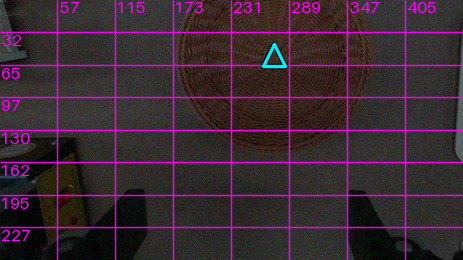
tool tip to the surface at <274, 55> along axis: 39 cm
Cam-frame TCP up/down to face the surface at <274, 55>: Up
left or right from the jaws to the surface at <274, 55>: Right
